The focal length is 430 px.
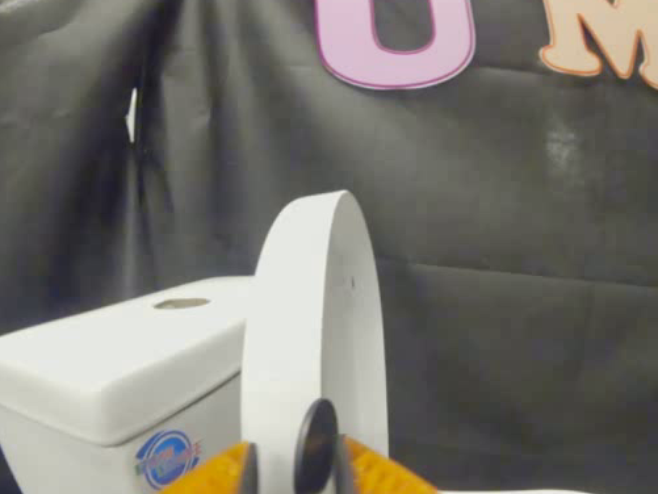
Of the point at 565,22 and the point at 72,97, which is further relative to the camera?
the point at 565,22

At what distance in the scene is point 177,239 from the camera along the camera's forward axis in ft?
2.19

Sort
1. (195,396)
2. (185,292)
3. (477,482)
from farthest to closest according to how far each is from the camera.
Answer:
(477,482)
(185,292)
(195,396)

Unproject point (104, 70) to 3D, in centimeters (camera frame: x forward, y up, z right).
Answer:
(55.2, 32.5, -33.9)

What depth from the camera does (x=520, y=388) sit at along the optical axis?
66.9 centimetres

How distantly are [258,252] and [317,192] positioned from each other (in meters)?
0.16

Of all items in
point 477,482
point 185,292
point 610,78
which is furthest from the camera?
point 477,482

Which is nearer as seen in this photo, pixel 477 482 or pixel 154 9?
pixel 154 9

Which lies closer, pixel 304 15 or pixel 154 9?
pixel 154 9

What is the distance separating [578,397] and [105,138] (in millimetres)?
940

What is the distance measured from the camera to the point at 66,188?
19.94 inches

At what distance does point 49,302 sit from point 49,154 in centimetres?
22.9

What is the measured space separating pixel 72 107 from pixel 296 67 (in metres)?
0.41

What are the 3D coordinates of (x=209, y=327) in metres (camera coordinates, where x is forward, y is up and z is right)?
(0.254, -0.057, -0.074)

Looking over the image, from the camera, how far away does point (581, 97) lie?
2.037 ft

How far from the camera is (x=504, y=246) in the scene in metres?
0.67

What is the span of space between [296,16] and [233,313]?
0.74 meters

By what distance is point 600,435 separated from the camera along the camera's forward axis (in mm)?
626

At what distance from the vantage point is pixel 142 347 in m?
0.21

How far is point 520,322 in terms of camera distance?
667 millimetres

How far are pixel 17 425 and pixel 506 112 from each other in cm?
77.8

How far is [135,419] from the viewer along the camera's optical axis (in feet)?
0.56

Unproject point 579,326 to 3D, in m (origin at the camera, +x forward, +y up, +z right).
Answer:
(0.641, -0.145, 0.434)
